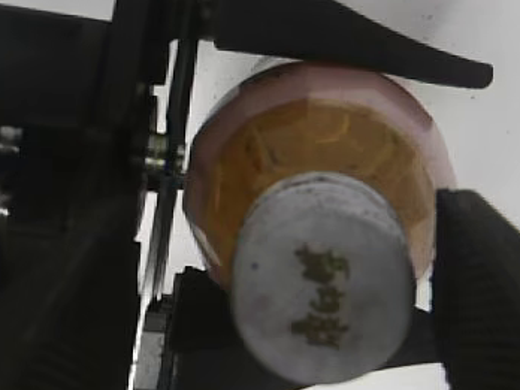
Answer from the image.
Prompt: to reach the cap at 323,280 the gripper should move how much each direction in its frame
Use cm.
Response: Right 0.5 cm / down 0.1 cm / back 0.7 cm.

